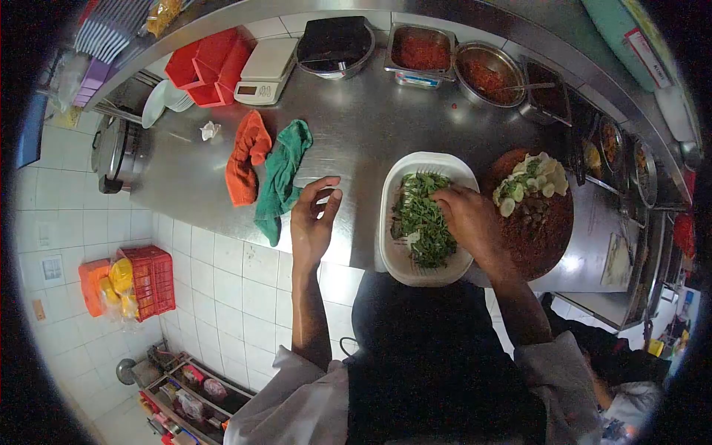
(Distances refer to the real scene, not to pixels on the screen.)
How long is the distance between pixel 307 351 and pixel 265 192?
380 millimetres

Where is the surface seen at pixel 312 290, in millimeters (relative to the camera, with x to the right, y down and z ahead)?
(-80, 120, 350)

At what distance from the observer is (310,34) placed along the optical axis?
437 mm

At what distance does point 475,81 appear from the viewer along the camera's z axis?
0.454 m

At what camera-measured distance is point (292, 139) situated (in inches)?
20.61

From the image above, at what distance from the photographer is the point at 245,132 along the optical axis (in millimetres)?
526

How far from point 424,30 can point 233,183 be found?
2.144ft

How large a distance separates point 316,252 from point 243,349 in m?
1.781

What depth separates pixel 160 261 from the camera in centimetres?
134.0

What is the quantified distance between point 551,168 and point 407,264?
0.440m

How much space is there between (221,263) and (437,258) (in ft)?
5.311

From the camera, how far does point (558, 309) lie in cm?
107.4

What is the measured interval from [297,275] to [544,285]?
677mm

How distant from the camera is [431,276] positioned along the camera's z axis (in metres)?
0.426

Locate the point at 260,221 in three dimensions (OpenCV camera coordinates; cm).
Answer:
(-25.6, 1.2, 54.2)

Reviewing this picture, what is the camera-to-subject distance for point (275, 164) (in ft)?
1.719

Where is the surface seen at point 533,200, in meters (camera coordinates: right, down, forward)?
(0.425, -0.040, 0.446)

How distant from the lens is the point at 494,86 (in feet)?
1.483
